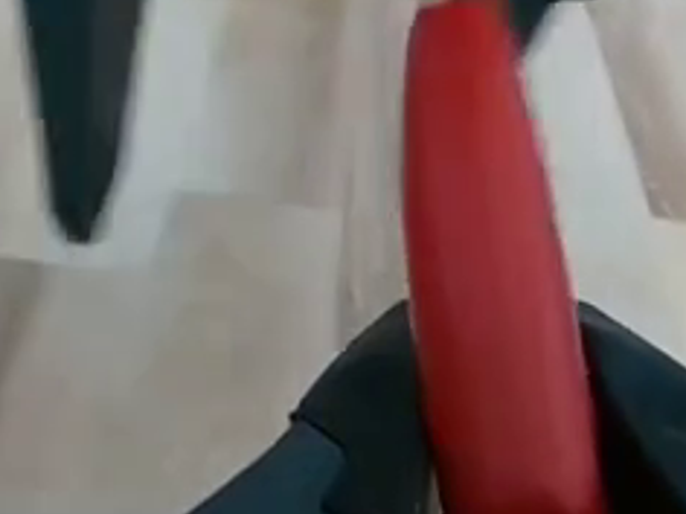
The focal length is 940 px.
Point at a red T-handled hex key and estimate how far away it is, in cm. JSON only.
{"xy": [504, 390], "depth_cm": 7.4}
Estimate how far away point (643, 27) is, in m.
0.353
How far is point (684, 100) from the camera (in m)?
0.317
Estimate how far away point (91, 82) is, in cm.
12.3
